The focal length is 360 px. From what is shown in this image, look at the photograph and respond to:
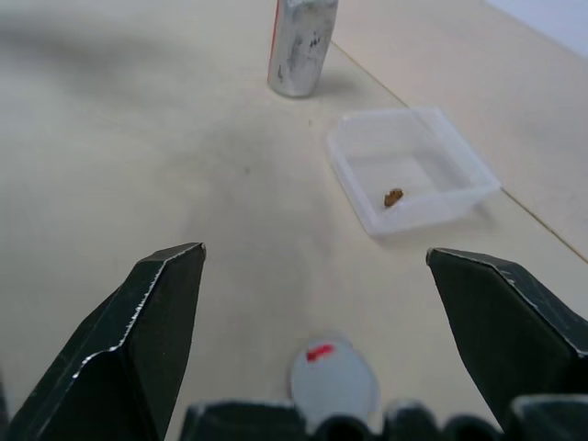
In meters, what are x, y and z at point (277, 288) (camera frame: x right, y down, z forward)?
(-0.007, 0.044, 0.235)

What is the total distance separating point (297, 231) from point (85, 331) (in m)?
0.21

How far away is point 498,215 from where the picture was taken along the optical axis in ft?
1.01

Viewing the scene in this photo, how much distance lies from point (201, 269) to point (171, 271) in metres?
0.02

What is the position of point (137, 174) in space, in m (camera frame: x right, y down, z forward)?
(-0.116, -0.036, 0.275)

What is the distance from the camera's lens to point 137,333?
0.199 feet

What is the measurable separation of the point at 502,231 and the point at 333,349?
7.24 inches

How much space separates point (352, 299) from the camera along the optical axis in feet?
0.78

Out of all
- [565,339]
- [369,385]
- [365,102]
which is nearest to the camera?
[565,339]

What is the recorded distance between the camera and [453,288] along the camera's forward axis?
9.1cm

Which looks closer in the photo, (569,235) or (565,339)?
(565,339)

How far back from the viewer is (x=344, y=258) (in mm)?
259

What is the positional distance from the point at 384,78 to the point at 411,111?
0.08m

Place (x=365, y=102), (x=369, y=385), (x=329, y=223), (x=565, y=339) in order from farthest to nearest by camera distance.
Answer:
(x=365, y=102)
(x=329, y=223)
(x=369, y=385)
(x=565, y=339)

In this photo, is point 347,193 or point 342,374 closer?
point 342,374

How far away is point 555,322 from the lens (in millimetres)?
62

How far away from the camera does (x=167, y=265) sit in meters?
0.08

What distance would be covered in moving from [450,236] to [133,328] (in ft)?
0.89

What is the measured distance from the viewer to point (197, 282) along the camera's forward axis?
0.10m

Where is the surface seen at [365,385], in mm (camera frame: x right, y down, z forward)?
(43, 93, 203)

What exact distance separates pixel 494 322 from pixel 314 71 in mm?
342

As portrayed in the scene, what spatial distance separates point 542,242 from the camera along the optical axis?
299 mm

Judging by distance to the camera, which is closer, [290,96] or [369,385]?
[369,385]
